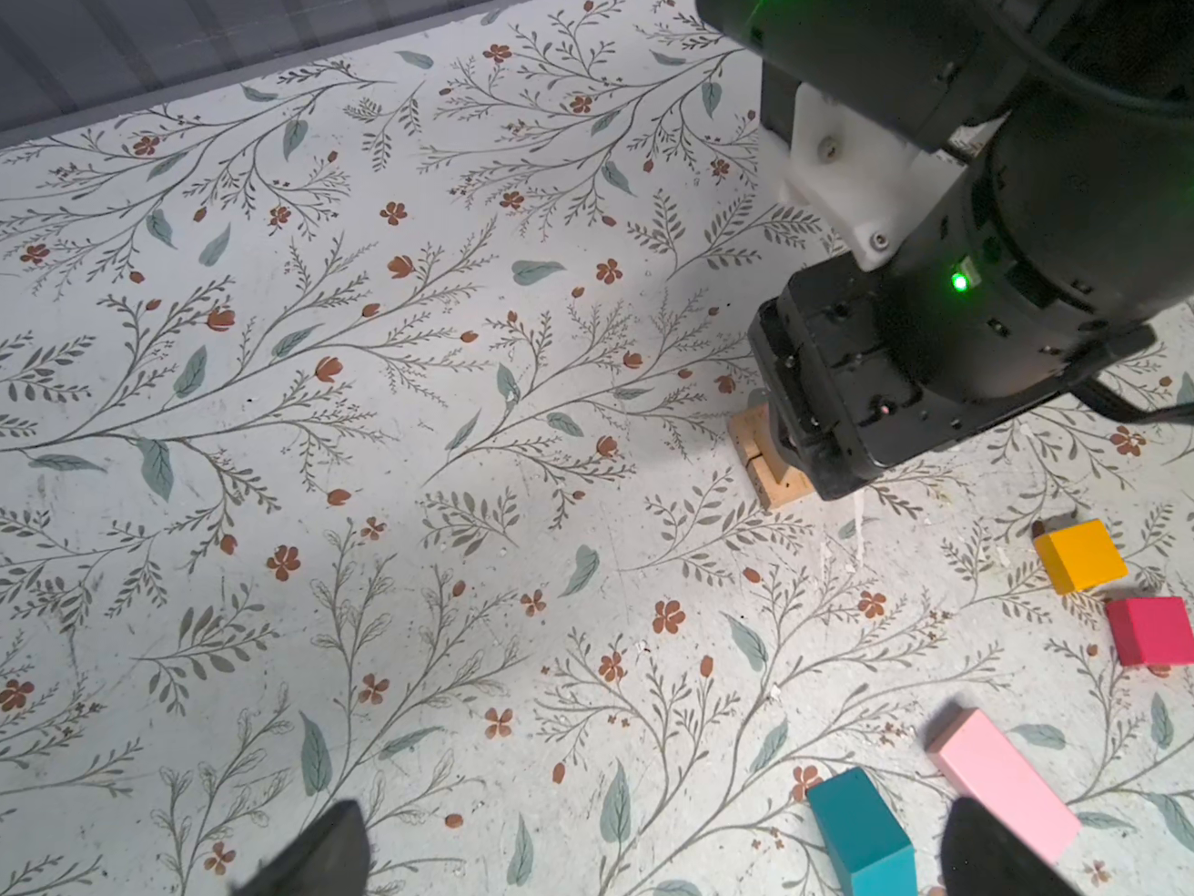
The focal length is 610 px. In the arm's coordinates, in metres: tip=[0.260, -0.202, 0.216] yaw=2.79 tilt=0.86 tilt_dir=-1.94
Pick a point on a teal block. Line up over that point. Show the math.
Teal block: pixel (863, 851)
Going straight down, the gripper lands at: (643, 788)
Error right in the picture ≈ 0.091 m
Error up in the picture ≈ -0.023 m
Picture right, in the arm's axes = (cos(yaw), sin(yaw)) = (cos(2.79), sin(2.79)) = (-0.939, 0.344)
Picture up, in the arm's axes = (-sin(yaw), cos(yaw)) = (-0.344, -0.939)
Move = error right × picture right + error up × picture up = 0.091 × (-0.939, 0.344) + (-0.023) × (-0.344, -0.939) = (-0.078, 0.053) m
New position = tip + move = (0.260, -0.202) + (-0.078, 0.053) = (0.182, -0.149) m
Distance to move = √((-0.078)² + 0.053²) = 0.094 m
Lined up to begin with (within 0.02 m)? 0.094 ≥ 0.02, so no
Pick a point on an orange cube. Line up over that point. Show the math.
Orange cube: pixel (1078, 555)
Going straight down, the gripper lands at: (643, 788)
Error right in the picture ≈ 0.222 m
Error up in the picture ≈ 0.097 m
Picture right, in the arm's axes = (cos(yaw), sin(yaw)) = (cos(2.79), sin(2.79)) = (-0.939, 0.344)
Picture up, in the arm's axes = (-sin(yaw), cos(yaw)) = (-0.344, -0.939)
Move = error right × picture right + error up × picture up = 0.222 × (-0.939, 0.344) + 0.097 × (-0.344, -0.939) = (-0.242, -0.015) m
New position = tip + move = (0.260, -0.202) + (-0.242, -0.015) = (0.018, -0.217) m
Distance to move = √((-0.242)² + (-0.015)²) = 0.242 m
Lined up to begin with (within 0.02 m)? 0.242 ≥ 0.02, so no
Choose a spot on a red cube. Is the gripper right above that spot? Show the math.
Red cube: pixel (1151, 631)
Going straight down, the gripper lands at: (643, 788)
Error right in the picture ≈ 0.249 m
Error up in the picture ≈ 0.062 m
Picture right, in the arm's axes = (cos(yaw), sin(yaw)) = (cos(2.79), sin(2.79)) = (-0.939, 0.344)
Picture up, in the arm's axes = (-sin(yaw), cos(yaw)) = (-0.344, -0.939)
Move = error right × picture right + error up × picture up = 0.249 × (-0.939, 0.344) + 0.062 × (-0.344, -0.939) = (-0.255, 0.027) m
New position = tip + move = (0.260, -0.202) + (-0.255, 0.027) = (0.005, -0.175) m
Distance to move = √((-0.255)² + 0.027²) = 0.256 m
Lined up (within 0.02 m)? 0.256 ≥ 0.02, so no
